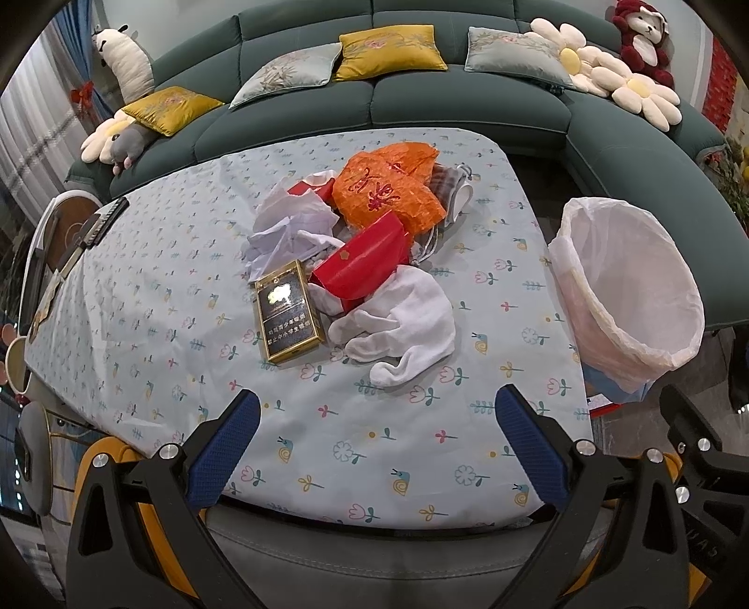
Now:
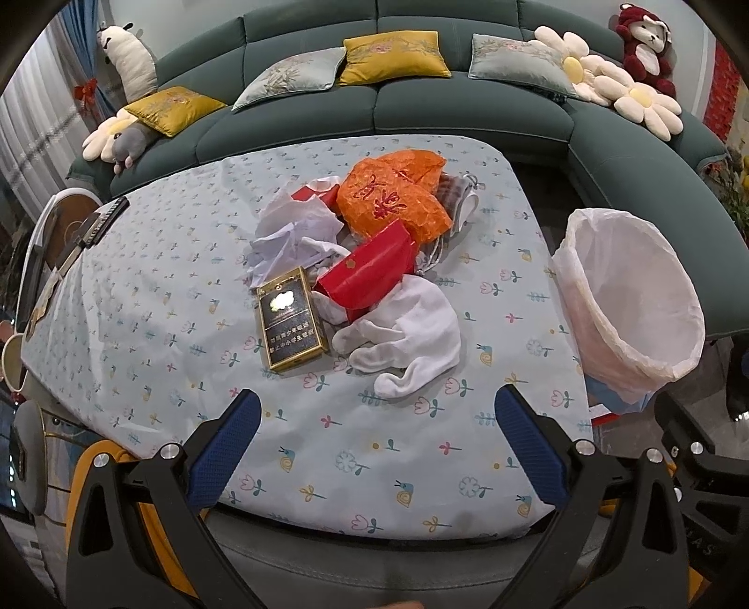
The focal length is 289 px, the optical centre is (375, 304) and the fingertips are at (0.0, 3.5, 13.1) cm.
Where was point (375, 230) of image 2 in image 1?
[369, 222]
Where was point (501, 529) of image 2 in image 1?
[498, 519]
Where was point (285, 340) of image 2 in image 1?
[282, 332]
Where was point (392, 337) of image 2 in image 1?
[386, 326]
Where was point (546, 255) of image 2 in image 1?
[542, 244]
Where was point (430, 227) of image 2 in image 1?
[424, 218]
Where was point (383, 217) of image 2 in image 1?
[377, 209]
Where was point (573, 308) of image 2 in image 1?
[569, 296]
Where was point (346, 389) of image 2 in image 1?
[342, 379]
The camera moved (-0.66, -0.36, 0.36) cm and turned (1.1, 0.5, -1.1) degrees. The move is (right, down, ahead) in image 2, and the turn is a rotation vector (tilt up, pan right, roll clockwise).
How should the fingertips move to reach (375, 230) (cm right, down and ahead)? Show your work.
In image 1: (369, 222)
Lens distortion: small
Corrected for the turn = (369, 222) rotated by (-1.1, -0.5, 1.1) degrees = (368, 228)
Parallax in x = 368 - 375 = -7 px, too small to triangulate
Estimated depth ≈ 29.1 cm
Right of the camera = (x - centre x) · depth / focal length = (375 - 375) · 29.1 / 289 = 0.0 cm
Down from the camera = (y - centre y) · depth / focal length = (230 - 304) · 29.1 / 289 = -7.5 cm
From the fingertips = (right, down, depth) - fingertips = (0.0, -7.5, 29.1) - (0.0, 3.5, 13.1) = (0.0, -11.0, 16.0) cm
Between the fingers? no
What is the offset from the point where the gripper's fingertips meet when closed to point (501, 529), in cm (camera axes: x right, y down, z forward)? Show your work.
In image 1: (498, 519)
Lens distortion: too large to triangulate
Estimated depth ≈ 15.5 cm
Right of the camera ≈ 9.6 cm
Down from the camera ≈ 17.3 cm
From the fingertips = (right, down, depth) - fingertips = (9.6, 17.3, 15.5) - (0.0, 3.5, 13.1) = (9.6, 13.8, 2.4) cm
Between the fingers? no
